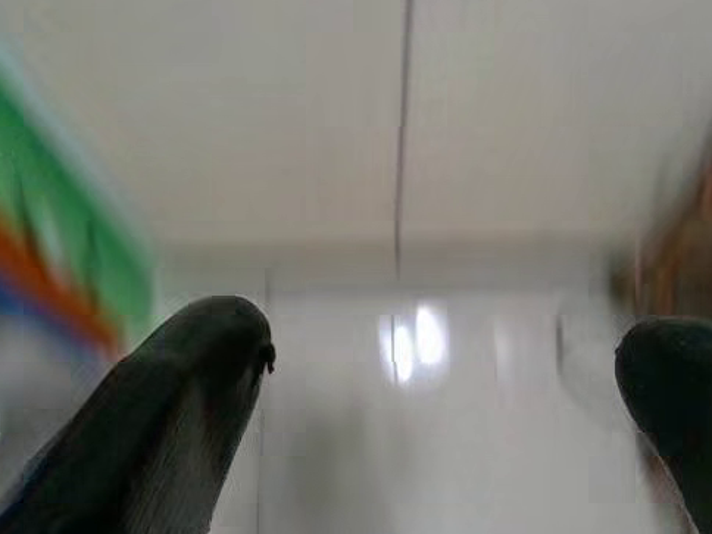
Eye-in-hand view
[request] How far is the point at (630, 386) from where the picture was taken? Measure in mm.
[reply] 95mm.
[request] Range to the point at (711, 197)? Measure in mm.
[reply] 520mm.
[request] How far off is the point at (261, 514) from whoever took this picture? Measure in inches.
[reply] 26.6in.
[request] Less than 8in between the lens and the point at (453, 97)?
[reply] No.
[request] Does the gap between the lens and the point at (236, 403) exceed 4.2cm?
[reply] Yes.
